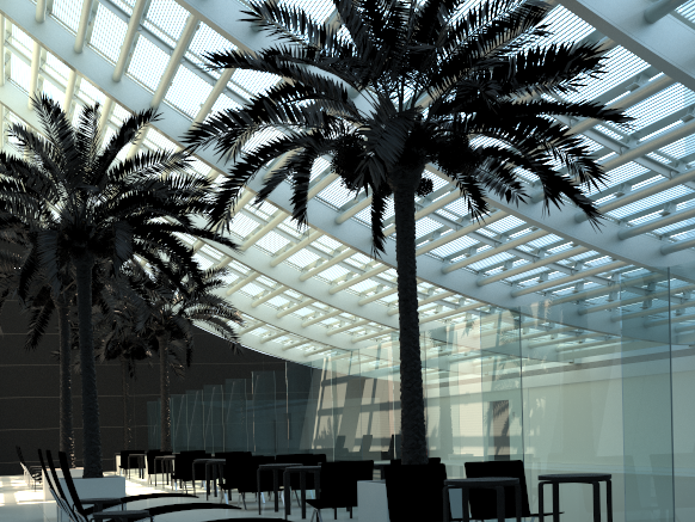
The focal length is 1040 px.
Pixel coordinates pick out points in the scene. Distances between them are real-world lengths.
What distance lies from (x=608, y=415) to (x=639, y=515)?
143 centimetres

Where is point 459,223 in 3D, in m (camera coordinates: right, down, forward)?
(2.34, -0.73, 22.43)

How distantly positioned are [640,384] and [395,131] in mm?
3617

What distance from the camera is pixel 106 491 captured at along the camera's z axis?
15894 millimetres

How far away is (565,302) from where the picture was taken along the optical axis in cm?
1131

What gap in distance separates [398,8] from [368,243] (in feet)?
43.8

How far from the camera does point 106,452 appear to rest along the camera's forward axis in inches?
1585

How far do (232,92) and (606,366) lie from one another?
41.6 feet

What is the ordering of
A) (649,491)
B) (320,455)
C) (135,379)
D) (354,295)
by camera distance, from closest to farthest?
(649,491) → (320,455) → (354,295) → (135,379)

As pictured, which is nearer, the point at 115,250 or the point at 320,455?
the point at 115,250

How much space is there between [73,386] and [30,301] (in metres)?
21.0

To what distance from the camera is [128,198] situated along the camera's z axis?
651 inches

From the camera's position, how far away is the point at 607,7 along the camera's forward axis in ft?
43.5

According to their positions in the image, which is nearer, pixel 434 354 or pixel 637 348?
pixel 637 348

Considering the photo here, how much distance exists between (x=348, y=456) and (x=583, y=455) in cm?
700

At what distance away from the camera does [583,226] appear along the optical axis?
65.0 ft

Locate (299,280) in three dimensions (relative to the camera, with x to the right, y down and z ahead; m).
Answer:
(-1.40, 0.58, 30.65)

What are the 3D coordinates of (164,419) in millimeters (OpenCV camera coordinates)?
(-5327, 4568, 29907)

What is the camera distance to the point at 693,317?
924 centimetres

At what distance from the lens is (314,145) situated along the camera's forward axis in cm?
1154

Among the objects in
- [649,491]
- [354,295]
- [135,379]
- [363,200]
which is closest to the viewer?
[649,491]

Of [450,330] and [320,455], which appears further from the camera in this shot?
[320,455]

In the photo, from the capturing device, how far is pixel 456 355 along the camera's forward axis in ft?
45.5
